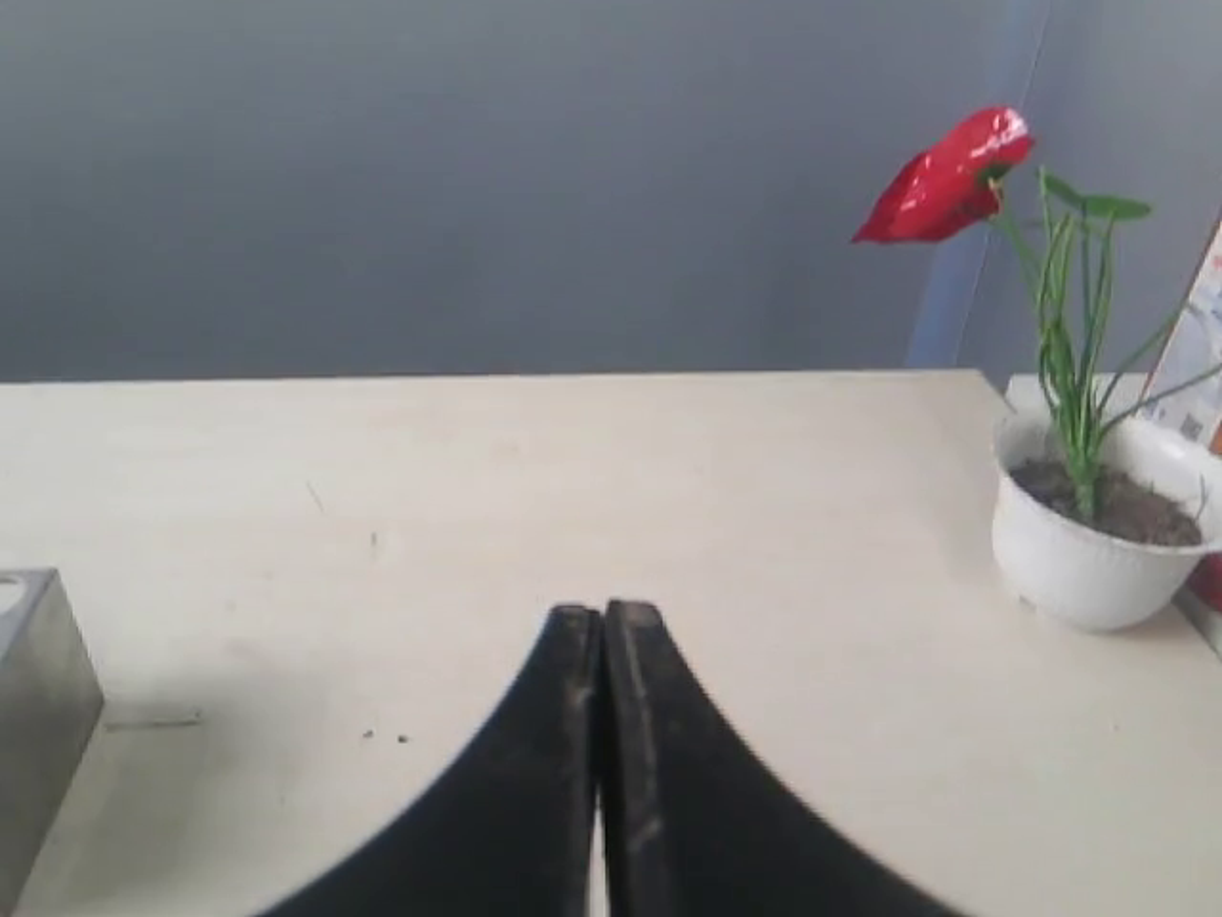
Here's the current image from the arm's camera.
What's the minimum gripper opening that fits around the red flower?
0.062 m

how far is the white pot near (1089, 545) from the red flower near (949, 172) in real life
0.285 m

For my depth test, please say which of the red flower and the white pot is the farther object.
The red flower

